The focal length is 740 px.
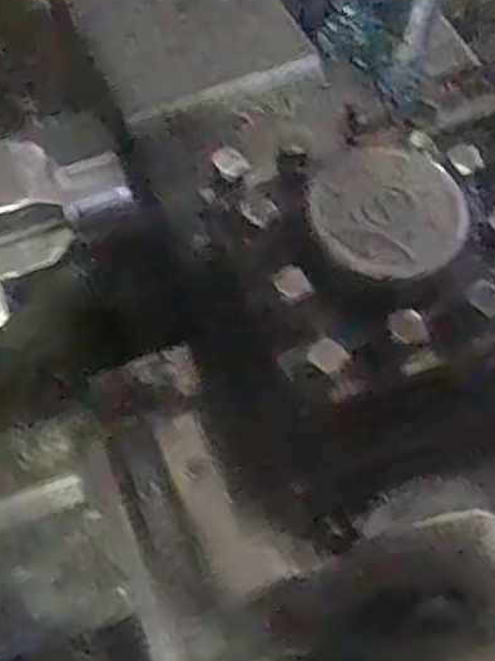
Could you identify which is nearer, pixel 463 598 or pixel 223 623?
pixel 463 598

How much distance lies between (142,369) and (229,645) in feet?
0.712

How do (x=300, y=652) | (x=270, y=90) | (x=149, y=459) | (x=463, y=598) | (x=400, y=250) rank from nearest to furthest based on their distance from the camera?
1. (x=463, y=598)
2. (x=400, y=250)
3. (x=300, y=652)
4. (x=149, y=459)
5. (x=270, y=90)

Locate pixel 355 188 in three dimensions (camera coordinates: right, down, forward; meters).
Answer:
(0.056, -0.076, 0.396)

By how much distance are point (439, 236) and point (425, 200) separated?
0.021 m

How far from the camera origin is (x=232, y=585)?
52.0 centimetres

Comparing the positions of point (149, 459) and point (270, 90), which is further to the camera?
point (270, 90)

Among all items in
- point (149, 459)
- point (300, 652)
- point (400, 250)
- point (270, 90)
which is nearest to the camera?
point (400, 250)

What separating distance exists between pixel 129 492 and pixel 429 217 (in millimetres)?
296

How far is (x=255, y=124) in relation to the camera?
642 mm

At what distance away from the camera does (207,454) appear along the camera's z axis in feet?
1.787

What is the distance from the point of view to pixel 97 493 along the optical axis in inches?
21.58

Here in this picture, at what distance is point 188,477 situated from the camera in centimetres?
54.3

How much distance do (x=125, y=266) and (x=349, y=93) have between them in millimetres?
273

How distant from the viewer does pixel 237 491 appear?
0.541 m

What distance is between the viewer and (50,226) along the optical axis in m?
0.456

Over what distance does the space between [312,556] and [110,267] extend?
350 millimetres

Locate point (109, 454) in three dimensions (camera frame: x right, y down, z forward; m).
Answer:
(-0.104, 0.092, 0.550)

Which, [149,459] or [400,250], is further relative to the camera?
[149,459]

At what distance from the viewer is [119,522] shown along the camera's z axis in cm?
53.8

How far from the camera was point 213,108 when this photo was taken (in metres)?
0.634

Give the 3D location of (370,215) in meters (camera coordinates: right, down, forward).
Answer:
(0.063, -0.061, 0.391)

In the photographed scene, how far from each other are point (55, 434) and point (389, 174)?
34.3 centimetres
